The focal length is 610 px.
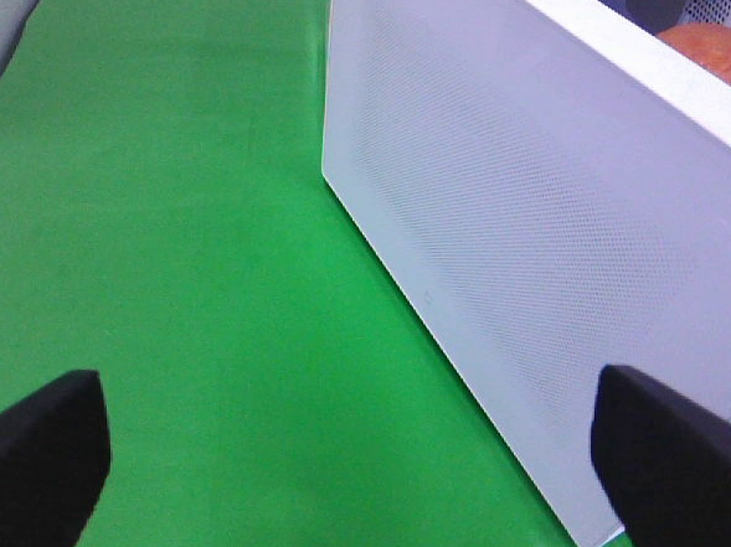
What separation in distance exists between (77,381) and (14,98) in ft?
1.832

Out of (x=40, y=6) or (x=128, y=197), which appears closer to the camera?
(x=128, y=197)

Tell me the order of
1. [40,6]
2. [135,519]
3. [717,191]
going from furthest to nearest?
1. [40,6]
2. [135,519]
3. [717,191]

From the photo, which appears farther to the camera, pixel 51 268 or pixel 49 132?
pixel 49 132

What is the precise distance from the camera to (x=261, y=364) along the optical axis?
391 mm

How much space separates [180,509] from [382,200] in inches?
8.82

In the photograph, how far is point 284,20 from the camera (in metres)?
0.689

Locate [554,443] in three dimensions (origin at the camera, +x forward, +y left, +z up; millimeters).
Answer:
(323, -97, -87)

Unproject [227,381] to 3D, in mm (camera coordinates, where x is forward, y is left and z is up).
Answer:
(381, 85, -67)

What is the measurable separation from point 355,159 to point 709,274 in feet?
0.882

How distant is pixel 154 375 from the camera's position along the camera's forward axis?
379 millimetres

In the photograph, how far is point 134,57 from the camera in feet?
2.031

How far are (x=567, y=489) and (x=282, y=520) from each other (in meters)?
0.150

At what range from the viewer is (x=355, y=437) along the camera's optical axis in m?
0.363

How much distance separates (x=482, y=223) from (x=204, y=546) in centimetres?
21.8

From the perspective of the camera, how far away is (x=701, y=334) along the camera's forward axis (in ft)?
0.730

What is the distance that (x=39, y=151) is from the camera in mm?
514

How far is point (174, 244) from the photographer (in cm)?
45.2

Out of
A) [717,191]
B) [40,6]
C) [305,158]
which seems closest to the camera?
[717,191]

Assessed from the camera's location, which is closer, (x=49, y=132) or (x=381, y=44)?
(x=381, y=44)

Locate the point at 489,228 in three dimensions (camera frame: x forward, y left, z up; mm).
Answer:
(315, -64, 23)

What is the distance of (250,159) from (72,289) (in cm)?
18.3

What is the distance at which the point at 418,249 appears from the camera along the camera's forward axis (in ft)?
1.281
